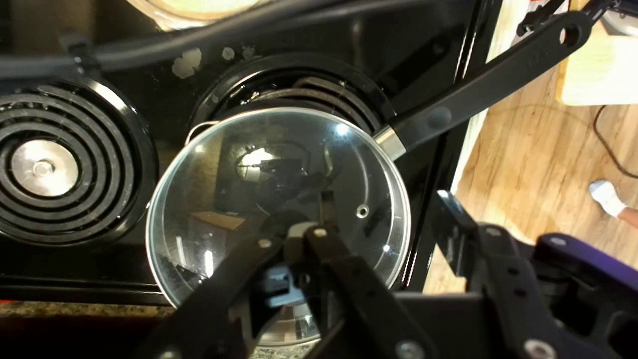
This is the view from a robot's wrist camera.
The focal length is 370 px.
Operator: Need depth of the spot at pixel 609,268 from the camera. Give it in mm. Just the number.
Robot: 106
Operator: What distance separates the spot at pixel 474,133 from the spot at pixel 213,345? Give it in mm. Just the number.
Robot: 417
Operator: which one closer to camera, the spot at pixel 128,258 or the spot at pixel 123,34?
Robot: spot at pixel 123,34
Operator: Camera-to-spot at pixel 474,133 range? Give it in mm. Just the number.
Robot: 431
